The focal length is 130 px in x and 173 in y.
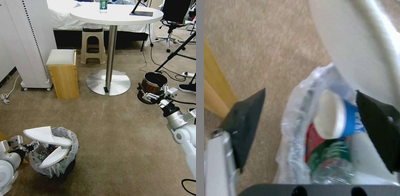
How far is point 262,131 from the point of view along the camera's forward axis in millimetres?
397

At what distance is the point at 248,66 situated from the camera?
45.2 cm

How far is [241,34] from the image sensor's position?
1.598ft

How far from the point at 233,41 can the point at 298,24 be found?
25.8 cm

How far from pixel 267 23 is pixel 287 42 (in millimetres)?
103

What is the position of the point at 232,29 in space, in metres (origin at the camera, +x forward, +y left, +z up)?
(0.489, 0.259, 0.190)

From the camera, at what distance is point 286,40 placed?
0.514 metres

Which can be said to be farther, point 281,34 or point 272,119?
point 281,34

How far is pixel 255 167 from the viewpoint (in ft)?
1.203

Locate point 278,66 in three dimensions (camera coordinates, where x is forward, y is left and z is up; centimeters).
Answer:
(47.3, 8.6, 8.4)

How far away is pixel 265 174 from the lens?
367 mm

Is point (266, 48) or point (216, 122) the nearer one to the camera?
point (216, 122)

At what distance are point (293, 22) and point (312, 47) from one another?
0.381ft

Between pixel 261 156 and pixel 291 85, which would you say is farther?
pixel 291 85

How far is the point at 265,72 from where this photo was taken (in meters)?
0.457

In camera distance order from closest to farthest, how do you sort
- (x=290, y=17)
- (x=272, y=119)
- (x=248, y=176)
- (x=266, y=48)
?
(x=248, y=176)
(x=272, y=119)
(x=266, y=48)
(x=290, y=17)

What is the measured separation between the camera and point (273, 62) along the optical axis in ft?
1.559

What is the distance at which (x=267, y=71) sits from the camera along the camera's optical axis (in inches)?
18.05

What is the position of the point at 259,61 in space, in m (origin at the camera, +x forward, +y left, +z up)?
(0.465, 0.151, 0.097)

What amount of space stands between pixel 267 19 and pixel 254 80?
21.9 cm

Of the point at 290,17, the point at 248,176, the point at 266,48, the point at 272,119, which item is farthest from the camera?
the point at 290,17

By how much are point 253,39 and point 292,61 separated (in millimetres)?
159

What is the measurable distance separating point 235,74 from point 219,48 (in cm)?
10.0
